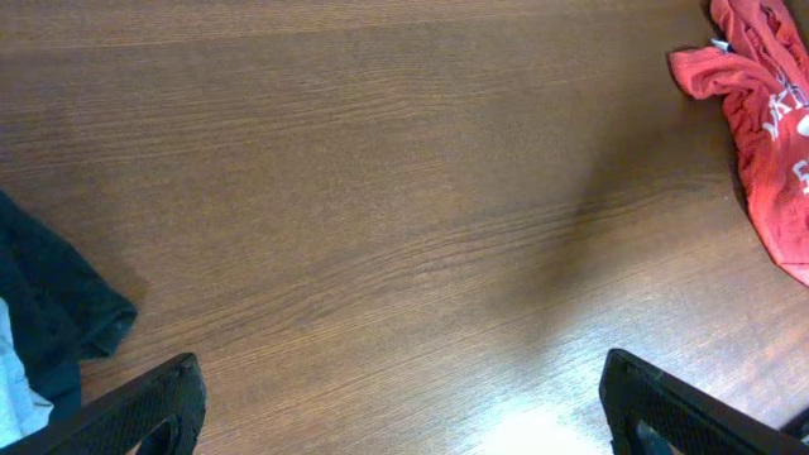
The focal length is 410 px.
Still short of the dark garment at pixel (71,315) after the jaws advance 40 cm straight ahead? nope
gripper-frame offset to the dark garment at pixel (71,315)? left: 22.8 cm; down: 10.3 cm; forward: 15.1 cm
